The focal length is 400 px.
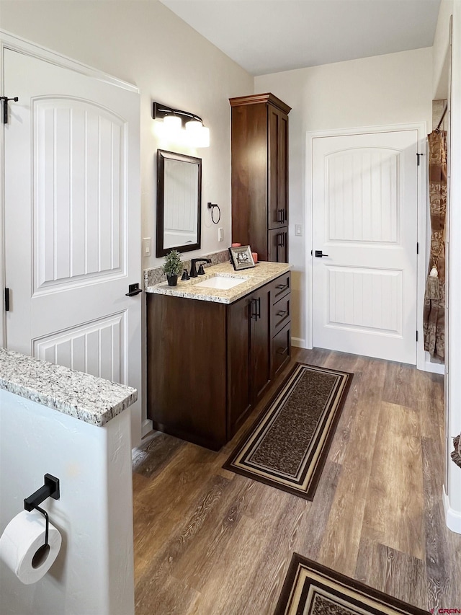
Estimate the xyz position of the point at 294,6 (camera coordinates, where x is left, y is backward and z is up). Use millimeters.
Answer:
(-430, -2641, 2004)

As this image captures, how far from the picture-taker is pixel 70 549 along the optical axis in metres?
1.07

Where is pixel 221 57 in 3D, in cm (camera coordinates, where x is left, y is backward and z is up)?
(8, -331, 209)

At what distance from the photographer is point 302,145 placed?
389 centimetres

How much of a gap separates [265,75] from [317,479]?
3.68 meters

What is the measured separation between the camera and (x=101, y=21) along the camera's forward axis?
206 cm

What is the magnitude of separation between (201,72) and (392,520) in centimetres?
317

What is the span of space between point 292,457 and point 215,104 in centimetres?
275

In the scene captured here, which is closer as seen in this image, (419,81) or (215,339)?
(215,339)

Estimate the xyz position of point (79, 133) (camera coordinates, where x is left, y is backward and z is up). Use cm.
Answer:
(71, -187, 82)

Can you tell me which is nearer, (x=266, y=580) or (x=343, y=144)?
(x=266, y=580)

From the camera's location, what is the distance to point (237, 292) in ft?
7.92

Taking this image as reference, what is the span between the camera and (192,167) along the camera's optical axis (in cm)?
294

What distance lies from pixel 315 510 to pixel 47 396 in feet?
4.80

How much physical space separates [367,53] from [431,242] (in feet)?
5.67

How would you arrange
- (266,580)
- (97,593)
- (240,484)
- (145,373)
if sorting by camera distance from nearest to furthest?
(97,593) → (266,580) → (240,484) → (145,373)

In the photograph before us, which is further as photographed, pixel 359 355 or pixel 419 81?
pixel 359 355

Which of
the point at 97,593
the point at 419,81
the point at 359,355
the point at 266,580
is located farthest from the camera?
the point at 359,355

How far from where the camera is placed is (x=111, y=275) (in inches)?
85.1

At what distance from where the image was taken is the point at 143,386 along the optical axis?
2.58 m

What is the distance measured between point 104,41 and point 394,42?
2.41 m

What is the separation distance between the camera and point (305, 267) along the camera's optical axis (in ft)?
13.4

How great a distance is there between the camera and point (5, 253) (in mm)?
1620
